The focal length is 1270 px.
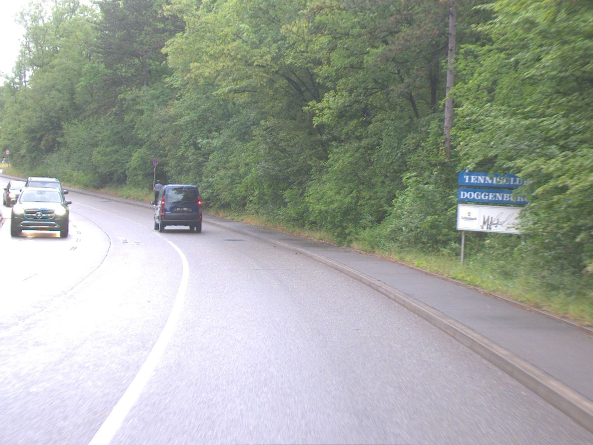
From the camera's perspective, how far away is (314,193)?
45.8m

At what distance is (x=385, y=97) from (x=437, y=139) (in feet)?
29.1

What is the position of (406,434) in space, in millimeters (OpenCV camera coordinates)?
(729, 1403, 8448)

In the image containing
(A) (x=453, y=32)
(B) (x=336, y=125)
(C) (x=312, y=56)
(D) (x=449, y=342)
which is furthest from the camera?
(B) (x=336, y=125)

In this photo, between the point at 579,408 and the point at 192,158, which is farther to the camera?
the point at 192,158

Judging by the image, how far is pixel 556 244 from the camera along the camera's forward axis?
20275 mm

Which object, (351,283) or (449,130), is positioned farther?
(449,130)

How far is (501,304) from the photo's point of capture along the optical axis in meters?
17.8

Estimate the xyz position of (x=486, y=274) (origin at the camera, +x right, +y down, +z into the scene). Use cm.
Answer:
(334, 91, 2225)

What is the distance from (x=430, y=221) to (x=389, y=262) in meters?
2.24

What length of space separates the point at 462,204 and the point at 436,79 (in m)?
5.60

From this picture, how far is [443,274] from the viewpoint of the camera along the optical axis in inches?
940

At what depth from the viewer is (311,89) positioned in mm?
43579

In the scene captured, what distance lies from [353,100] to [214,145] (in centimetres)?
2702

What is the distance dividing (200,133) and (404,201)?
130ft

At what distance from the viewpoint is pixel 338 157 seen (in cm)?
4429

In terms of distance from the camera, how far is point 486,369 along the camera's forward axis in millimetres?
11929

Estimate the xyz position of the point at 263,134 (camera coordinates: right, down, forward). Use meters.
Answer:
(-1.60, -4.22, 61.01)

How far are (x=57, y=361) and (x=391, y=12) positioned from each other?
2280 cm

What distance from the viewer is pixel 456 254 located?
90.1ft

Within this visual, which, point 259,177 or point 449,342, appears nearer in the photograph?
point 449,342

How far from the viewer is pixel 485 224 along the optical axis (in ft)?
79.8

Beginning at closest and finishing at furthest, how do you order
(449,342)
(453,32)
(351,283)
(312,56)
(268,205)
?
1. (449,342)
2. (351,283)
3. (453,32)
4. (312,56)
5. (268,205)
